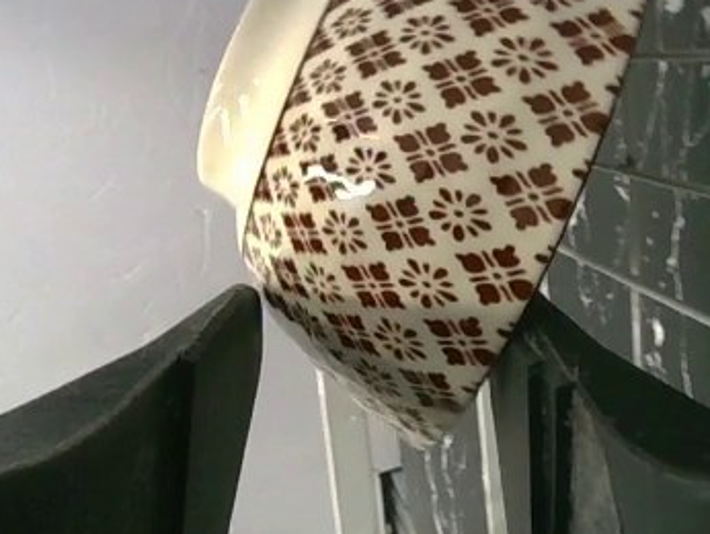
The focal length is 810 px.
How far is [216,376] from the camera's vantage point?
0.377ft

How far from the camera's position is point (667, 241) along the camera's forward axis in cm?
25.0

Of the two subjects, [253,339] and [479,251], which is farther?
[253,339]

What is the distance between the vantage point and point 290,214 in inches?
4.88

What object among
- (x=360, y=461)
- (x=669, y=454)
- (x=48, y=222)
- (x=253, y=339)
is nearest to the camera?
(x=669, y=454)

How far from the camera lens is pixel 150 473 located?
0.086 metres

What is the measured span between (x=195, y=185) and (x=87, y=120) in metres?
0.102

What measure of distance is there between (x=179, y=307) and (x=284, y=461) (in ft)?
0.598

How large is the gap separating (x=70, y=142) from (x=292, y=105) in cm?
59.2

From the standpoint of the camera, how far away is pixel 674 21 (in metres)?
0.226

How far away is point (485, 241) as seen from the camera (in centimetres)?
10.5

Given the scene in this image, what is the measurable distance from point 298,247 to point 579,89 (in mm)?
48

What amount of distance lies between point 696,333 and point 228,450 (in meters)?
0.172

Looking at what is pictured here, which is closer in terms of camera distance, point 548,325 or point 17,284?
point 548,325

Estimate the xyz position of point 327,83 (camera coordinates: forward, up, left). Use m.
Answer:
(0.120, 0.028, 0.004)

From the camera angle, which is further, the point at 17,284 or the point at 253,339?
the point at 17,284

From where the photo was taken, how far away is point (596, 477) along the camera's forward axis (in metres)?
0.073

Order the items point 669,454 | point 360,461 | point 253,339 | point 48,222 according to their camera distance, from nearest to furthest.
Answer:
point 669,454, point 253,339, point 360,461, point 48,222

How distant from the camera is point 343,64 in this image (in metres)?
0.119

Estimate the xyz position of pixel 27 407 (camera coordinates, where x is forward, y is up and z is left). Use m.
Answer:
(0.090, -0.015, 0.035)

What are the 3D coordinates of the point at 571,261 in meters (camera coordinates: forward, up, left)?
(0.323, 0.002, -0.088)

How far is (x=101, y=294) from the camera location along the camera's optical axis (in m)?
0.710
